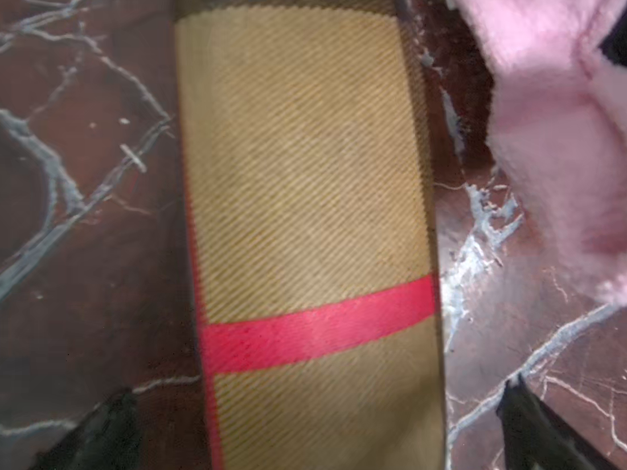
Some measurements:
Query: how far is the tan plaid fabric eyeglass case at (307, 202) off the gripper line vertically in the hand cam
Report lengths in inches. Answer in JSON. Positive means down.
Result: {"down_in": -1.9}
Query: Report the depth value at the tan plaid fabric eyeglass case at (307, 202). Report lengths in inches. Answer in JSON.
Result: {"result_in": 3.1}
